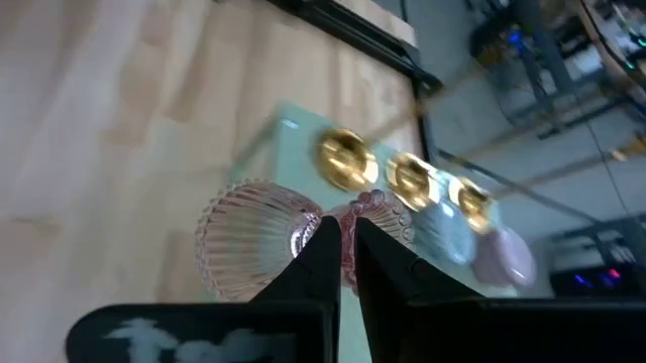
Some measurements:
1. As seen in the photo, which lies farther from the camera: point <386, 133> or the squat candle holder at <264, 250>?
Point <386, 133>
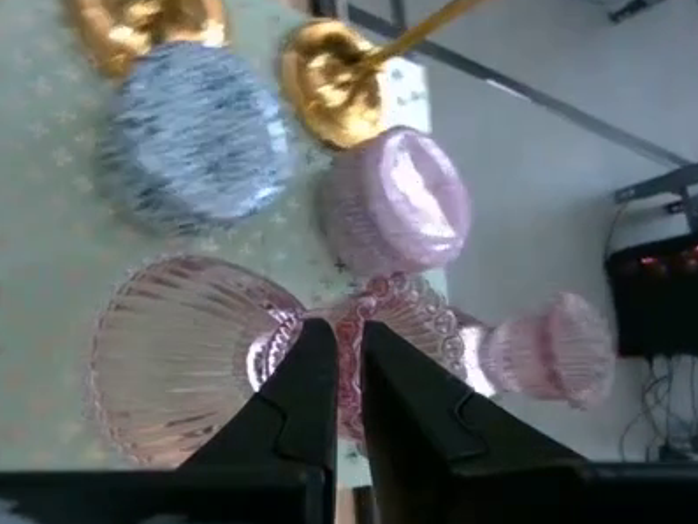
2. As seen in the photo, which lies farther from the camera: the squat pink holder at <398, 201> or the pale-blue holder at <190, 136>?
The squat pink holder
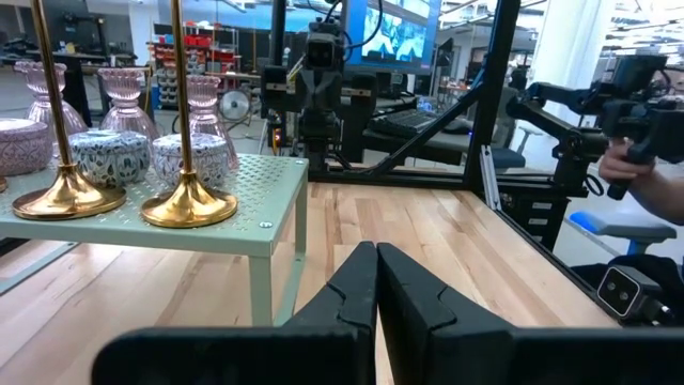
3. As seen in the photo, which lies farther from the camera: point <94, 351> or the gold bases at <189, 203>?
Point <94, 351>
